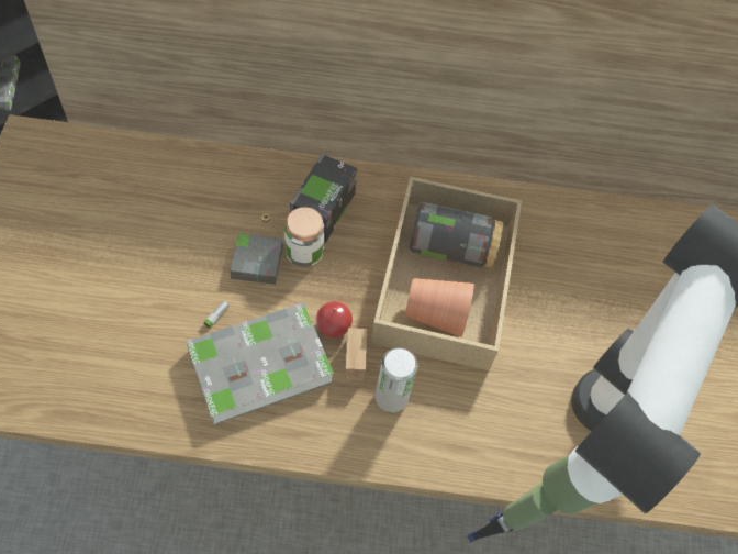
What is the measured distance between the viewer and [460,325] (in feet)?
4.313

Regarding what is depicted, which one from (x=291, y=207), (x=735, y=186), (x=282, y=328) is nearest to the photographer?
(x=282, y=328)

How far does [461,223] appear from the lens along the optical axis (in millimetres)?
1384

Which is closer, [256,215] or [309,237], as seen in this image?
[309,237]

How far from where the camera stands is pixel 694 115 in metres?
1.645

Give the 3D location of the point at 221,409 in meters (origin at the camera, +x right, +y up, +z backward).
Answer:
(-0.226, -0.202, -1.245)

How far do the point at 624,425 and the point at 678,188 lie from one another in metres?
1.196

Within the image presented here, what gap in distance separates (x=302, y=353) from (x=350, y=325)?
9.5cm

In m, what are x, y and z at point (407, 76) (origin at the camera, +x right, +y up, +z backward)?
(0.078, 0.401, -1.639)

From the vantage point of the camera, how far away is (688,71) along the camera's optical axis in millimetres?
1551

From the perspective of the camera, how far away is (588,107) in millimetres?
1657

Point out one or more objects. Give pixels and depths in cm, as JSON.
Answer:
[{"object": "block", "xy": [356, 354], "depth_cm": 129.9}, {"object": "jar", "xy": [456, 235], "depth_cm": 138.1}, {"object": "cup", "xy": [440, 303], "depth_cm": 131.4}, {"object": "book", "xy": [259, 363], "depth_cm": 128.9}]

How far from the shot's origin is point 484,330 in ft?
4.542

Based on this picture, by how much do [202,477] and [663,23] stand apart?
1.501 metres

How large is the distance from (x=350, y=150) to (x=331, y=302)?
61.1 centimetres

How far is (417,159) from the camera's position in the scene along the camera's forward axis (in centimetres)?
185.5

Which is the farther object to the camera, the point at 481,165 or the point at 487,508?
the point at 487,508

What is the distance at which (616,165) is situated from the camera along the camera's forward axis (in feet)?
5.895
